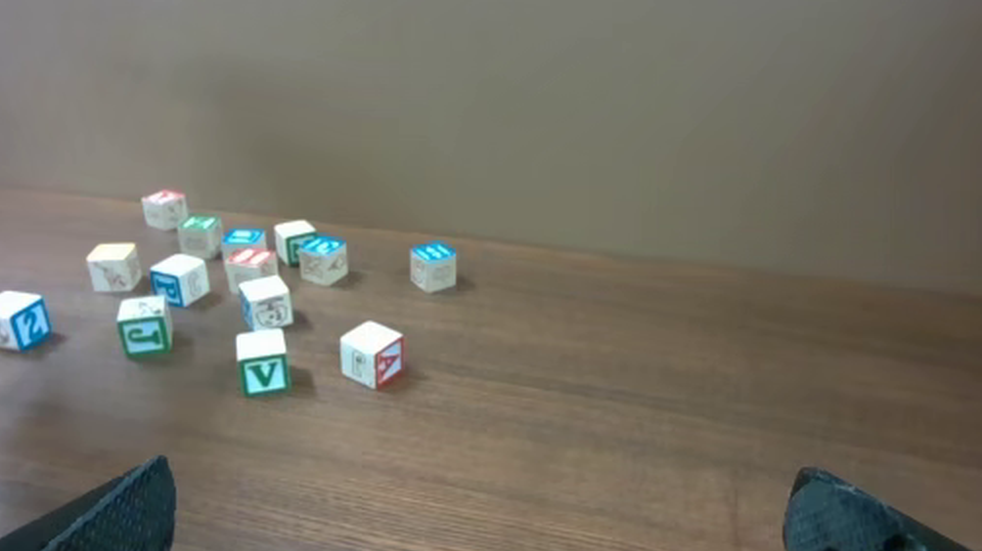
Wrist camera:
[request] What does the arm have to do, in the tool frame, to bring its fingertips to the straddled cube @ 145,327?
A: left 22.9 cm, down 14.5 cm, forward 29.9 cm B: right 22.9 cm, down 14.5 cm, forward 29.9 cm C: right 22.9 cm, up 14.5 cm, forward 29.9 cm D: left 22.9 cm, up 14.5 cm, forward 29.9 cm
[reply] A
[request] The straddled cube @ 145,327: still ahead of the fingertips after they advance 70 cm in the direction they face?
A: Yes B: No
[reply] B
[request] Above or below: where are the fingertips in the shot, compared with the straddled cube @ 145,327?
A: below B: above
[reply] A
